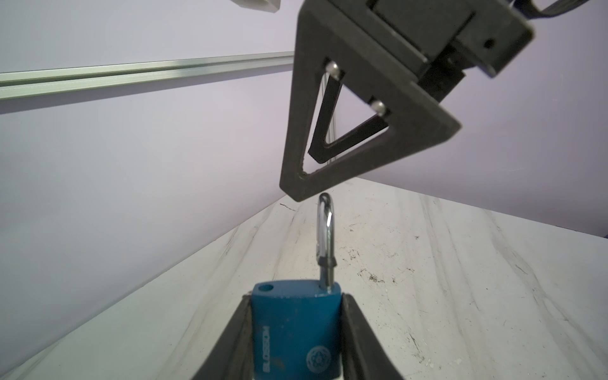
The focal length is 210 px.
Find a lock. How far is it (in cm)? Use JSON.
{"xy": [294, 306], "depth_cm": 8.4}
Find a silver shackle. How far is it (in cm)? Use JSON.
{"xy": [326, 260], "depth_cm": 9.0}
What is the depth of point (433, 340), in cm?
31.0
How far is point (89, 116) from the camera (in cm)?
37.3
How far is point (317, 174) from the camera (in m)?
0.11
